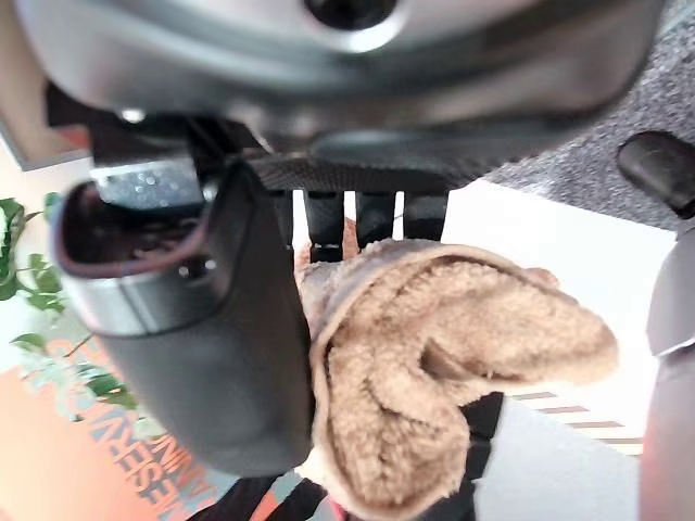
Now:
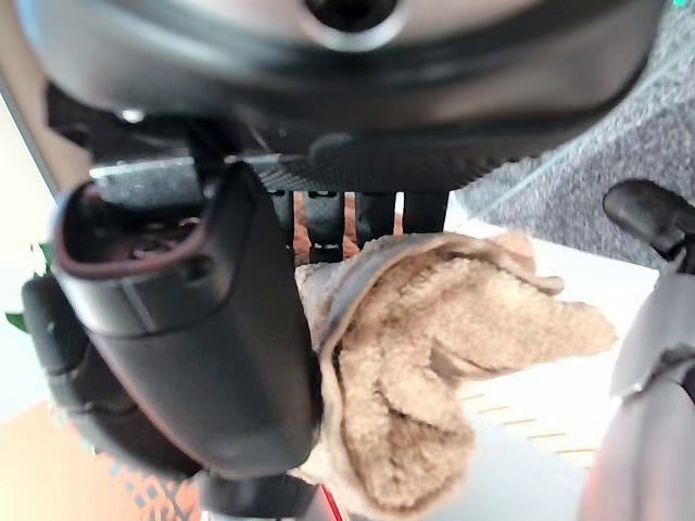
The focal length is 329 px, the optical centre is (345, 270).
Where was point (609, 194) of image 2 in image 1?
[624, 146]
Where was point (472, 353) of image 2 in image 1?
moved
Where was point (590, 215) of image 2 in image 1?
[600, 170]
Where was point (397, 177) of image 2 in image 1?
on the gripper
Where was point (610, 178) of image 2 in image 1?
[627, 129]
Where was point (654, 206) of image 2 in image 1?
[671, 160]
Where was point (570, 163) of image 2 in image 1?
hidden
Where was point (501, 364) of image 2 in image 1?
moved
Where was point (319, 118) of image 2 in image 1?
on the gripper
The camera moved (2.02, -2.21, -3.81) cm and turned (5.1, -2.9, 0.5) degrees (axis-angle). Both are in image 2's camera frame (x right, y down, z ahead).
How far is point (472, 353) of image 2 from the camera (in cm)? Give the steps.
In image 1: it moved, so can't triangulate
Depth by eye: about 7.8 cm
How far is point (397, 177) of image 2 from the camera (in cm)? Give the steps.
In image 1: it moves with the camera, so can't triangulate
Depth by eye: about 7.2 cm
